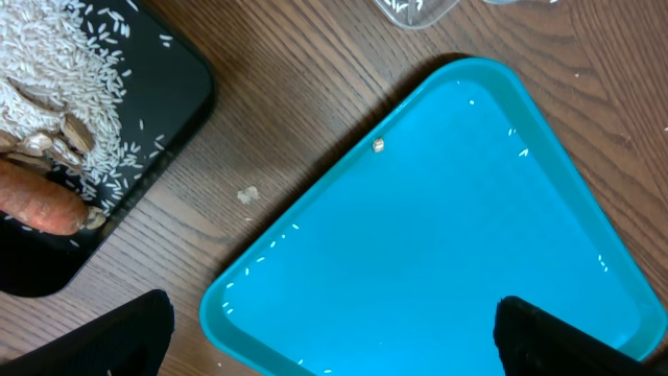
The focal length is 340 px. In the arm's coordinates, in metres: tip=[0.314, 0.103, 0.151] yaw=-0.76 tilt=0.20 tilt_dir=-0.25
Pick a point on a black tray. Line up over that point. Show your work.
Black tray: pixel (170, 85)
Spot straight below the gripper: (295, 158)
Error right in the picture: about -0.076 m
Error up in the picture: about 0.051 m
Picture right, in the arm's axes = (cos(yaw), sin(yaw)) = (cos(-0.76), sin(-0.76)) = (0.725, -0.689)
Picture up, in the arm's axes = (-sin(yaw), cos(yaw)) = (0.689, 0.725)
Move = error right * picture right + error up * picture up = -0.076 * (0.725, -0.689) + 0.051 * (0.689, 0.725) = (-0.020, 0.089) m
Target = tip + move = (0.314, 0.103) + (-0.020, 0.089) = (0.294, 0.192) m
Length of the move = sqrt((-0.020)^2 + 0.089^2) = 0.091 m
Already lined up (within 0.02 m)? 0.091 >= 0.02, so no
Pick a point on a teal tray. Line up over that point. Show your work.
Teal tray: pixel (453, 220)
Spot straight below the gripper: (295, 158)
Error right in the picture: about 0.128 m
Error up in the picture: about -0.056 m
Picture right, in the arm's axes = (cos(yaw), sin(yaw)) = (cos(-0.76), sin(-0.76)) = (0.725, -0.689)
Picture up, in the arm's axes = (-sin(yaw), cos(yaw)) = (0.689, 0.725)
Move = error right * picture right + error up * picture up = 0.128 * (0.725, -0.689) + (-0.056) * (0.689, 0.725) = (0.054, -0.129) m
Target = tip + move = (0.314, 0.103) + (0.054, -0.129) = (0.368, -0.026) m
Length of the move = sqrt(0.054^2 + (-0.129)^2) = 0.140 m
Already lined up (within 0.02 m)? 0.140 >= 0.02, so no
